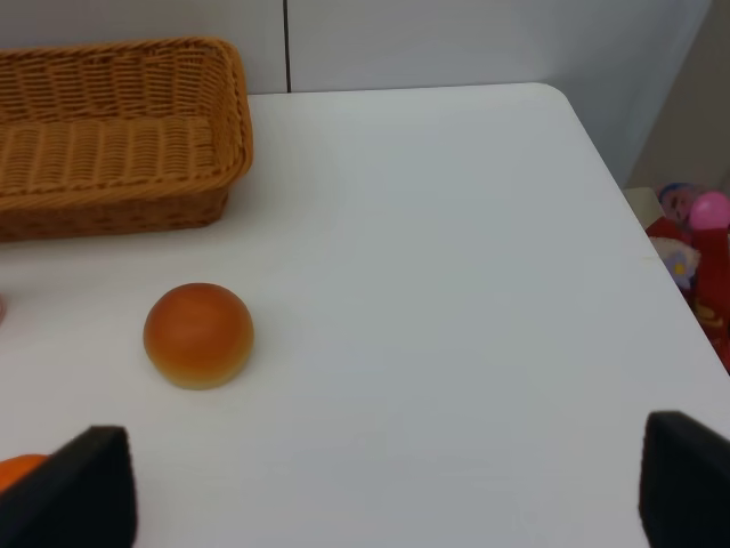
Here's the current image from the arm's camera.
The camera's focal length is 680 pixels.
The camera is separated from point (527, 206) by 552 mm.
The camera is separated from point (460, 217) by 541 mm.
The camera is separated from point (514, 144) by 605 mm.
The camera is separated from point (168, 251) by 510 mm.
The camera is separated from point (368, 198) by 554 mm.
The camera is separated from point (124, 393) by 427 mm.
